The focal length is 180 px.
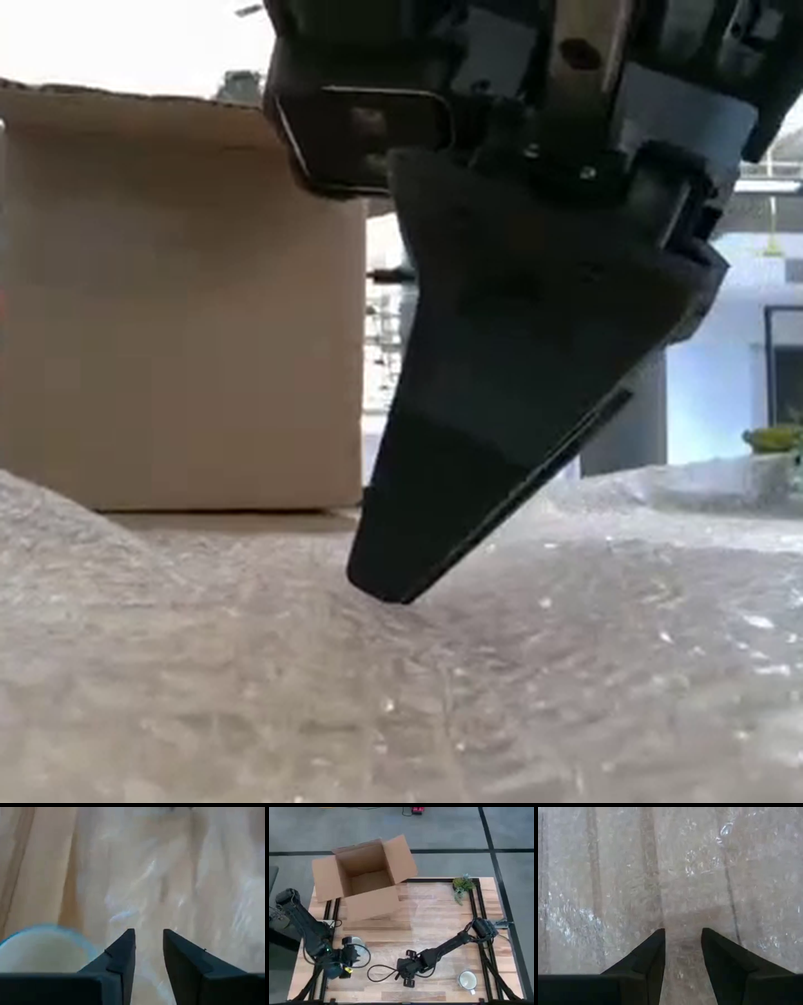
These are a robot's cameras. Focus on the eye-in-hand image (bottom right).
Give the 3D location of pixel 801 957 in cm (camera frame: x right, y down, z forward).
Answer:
(7.4, 2.9, 10.1)

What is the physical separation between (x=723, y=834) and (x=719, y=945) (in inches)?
2.99

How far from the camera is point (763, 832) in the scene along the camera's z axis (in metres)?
0.113

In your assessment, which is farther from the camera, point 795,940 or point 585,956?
point 585,956

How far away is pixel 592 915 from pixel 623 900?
0.083 ft

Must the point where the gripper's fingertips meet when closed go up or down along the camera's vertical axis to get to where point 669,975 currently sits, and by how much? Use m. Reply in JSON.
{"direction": "down", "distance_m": 0.025}

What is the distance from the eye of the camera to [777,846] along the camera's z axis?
0.363 ft

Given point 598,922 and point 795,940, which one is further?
point 598,922

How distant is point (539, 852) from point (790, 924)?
0.187 metres

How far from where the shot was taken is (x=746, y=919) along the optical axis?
4.27 inches

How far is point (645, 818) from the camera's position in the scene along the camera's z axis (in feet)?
0.422

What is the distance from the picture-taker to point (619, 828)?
0.132 m

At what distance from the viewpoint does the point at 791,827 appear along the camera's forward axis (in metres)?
0.111

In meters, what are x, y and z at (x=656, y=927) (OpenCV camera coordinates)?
(-0.009, 0.014, 0.118)

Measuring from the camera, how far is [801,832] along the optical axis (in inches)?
4.30

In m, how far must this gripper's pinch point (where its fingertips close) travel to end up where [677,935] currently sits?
0.007

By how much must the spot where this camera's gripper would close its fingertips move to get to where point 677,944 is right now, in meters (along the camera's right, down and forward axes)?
(-0.006, 0.006, 0.005)

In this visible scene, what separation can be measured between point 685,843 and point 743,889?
0.049 metres

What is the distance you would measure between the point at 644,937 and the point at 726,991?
6.2 centimetres

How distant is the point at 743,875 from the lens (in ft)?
0.368

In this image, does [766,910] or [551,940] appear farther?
[551,940]

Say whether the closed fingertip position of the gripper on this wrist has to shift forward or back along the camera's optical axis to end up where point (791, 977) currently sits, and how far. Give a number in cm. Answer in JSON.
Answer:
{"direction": "back", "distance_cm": 6.9}

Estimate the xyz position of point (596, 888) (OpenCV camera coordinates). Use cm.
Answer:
(-5.3, -1.3, 12.9)

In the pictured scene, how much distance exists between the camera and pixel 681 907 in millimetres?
116

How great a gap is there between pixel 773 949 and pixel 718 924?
0.034 metres
